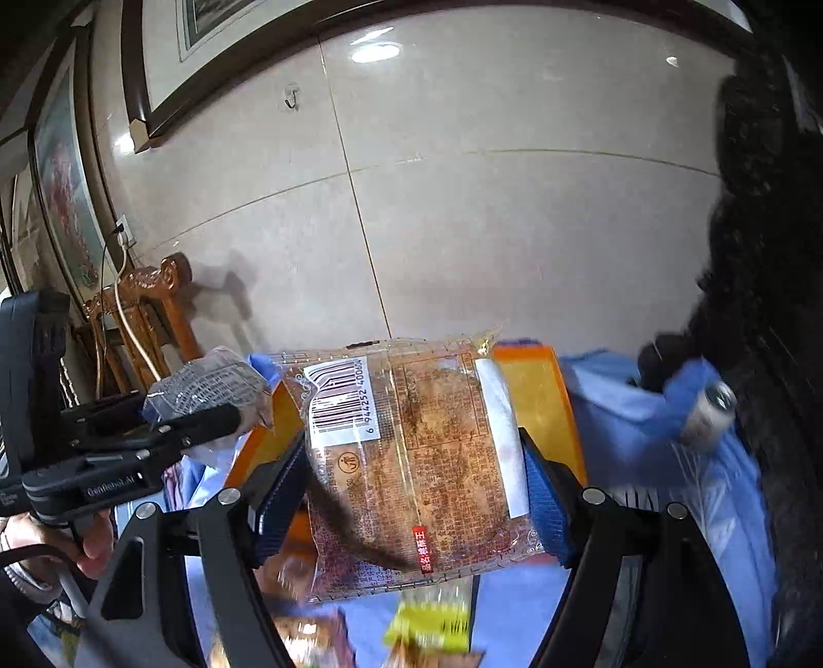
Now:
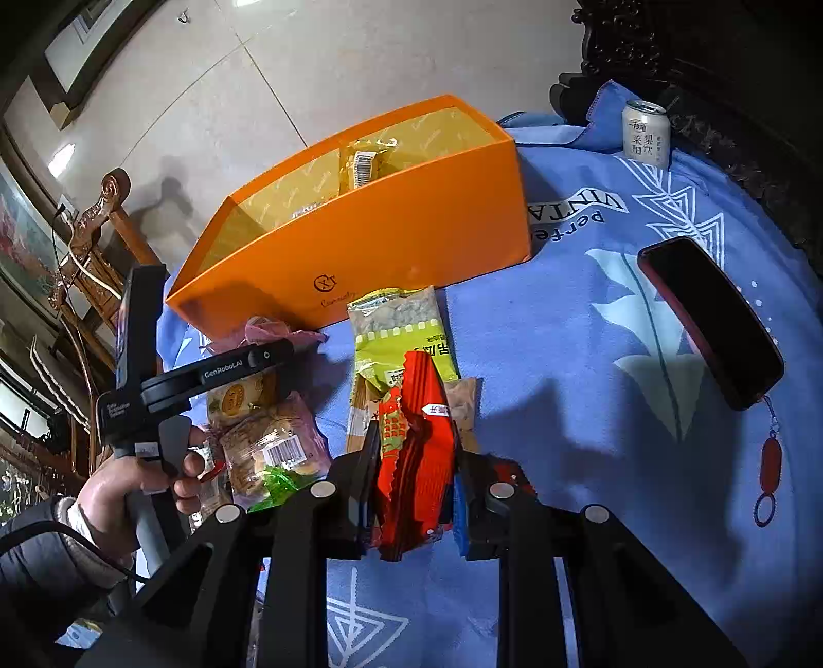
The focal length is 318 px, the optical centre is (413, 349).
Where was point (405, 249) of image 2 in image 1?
hidden
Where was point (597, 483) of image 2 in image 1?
out of view
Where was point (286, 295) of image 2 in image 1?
hidden
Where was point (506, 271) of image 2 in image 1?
[536, 566]
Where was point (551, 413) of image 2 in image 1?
out of view
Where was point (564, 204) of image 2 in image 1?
hidden
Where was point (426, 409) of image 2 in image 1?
out of view
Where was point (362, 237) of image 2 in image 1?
hidden
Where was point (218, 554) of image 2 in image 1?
on the gripper
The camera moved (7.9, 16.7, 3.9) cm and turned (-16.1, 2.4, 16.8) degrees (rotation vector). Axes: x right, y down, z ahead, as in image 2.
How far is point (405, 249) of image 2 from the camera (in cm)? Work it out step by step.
Same point in image 1: hidden, so can't triangulate
Depth ≈ 23.7 cm
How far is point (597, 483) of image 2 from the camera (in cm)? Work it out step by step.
Same point in image 1: out of view, so can't triangulate
Depth ≈ 15.2 cm
